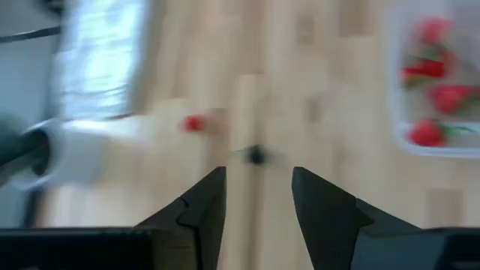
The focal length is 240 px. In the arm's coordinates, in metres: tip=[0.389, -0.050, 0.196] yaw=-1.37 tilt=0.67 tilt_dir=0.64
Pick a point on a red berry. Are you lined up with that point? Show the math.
Red berry: at (427, 134)
Where the gripper would land, going straight down: (305, 191)
Gap right in the picture ≈ 0.128 m
Gap up in the picture ≈ 0.054 m
Picture right, in the arm's axes = (cos(yaw), sin(yaw)) = (cos(-1.37), sin(-1.37)) = (0.199, -0.980)
Picture up, in the arm's axes = (-sin(yaw), cos(yaw)) = (0.980, 0.199)
Move = gap right · picture right + gap up · picture up = 0.128 · (0.199, -0.980) + 0.054 · (0.980, 0.199) = (0.078, -0.115) m
Goal = tip + move = (0.389, -0.050) + (0.078, -0.115) = (0.467, -0.165) m
Length of the move = √(0.078² + (-0.115)²) = 0.139 m
Lined up (within 0.02 m)? 0.139 ≥ 0.02, so no
